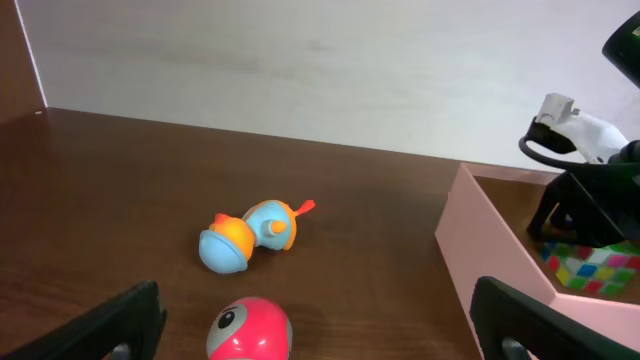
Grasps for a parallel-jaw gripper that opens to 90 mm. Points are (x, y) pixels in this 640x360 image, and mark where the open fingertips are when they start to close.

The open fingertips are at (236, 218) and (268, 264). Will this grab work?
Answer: Yes

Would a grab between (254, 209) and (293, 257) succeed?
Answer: Yes

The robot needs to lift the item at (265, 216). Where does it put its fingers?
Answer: [[240, 215], [270, 259]]

